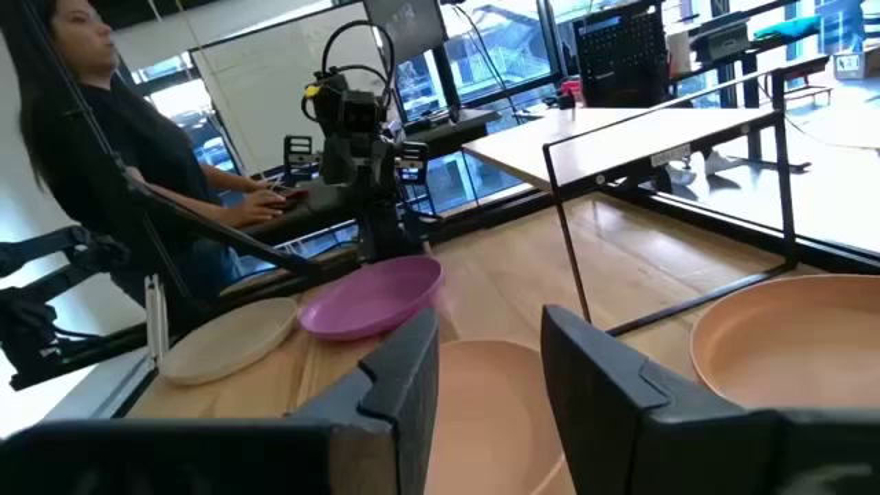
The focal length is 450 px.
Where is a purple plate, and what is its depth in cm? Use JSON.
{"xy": [374, 300], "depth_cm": 62.7}
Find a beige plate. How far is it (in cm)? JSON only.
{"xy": [230, 343], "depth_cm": 63.6}
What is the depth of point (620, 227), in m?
0.606
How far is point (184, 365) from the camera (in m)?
0.612
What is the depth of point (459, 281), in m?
0.600
